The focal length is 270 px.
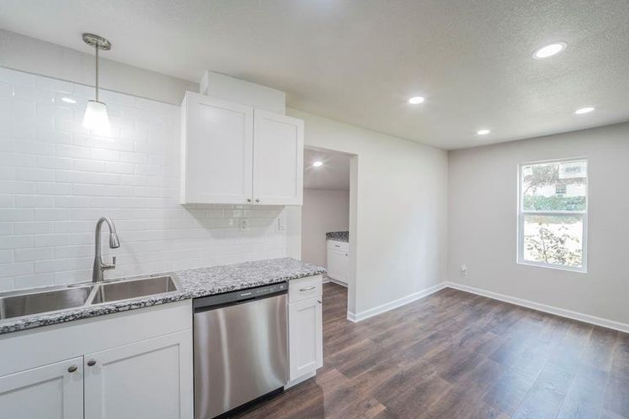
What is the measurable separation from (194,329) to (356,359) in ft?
5.06

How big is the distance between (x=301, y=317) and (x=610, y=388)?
256 centimetres

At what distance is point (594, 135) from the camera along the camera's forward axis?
3015mm

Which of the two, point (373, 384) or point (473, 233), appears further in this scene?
point (473, 233)

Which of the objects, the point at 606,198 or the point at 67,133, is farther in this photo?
the point at 606,198

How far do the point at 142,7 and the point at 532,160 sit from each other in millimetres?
4470

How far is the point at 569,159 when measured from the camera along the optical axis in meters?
3.21

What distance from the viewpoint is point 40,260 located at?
1.87 m

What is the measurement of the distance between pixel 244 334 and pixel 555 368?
2.74 meters

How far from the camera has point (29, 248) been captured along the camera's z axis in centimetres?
184

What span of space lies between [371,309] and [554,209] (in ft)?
9.30

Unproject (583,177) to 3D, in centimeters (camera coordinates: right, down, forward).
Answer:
(345, -40, 312)

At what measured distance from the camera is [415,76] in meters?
2.04

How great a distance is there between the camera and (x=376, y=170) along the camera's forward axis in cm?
355

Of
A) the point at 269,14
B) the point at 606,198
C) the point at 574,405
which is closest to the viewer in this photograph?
the point at 269,14

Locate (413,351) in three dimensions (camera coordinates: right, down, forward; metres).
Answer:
(1.02, 1.43, 2.60)

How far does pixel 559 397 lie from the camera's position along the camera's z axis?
6.14 feet

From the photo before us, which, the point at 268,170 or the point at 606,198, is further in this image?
the point at 606,198

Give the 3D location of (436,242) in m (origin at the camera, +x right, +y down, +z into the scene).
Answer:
(2.11, 0.56, 4.39)

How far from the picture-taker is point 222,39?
1.75 metres

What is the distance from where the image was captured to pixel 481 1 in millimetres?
1263

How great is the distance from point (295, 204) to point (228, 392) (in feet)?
4.75

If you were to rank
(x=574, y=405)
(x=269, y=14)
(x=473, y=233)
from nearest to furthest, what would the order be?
(x=269, y=14), (x=574, y=405), (x=473, y=233)
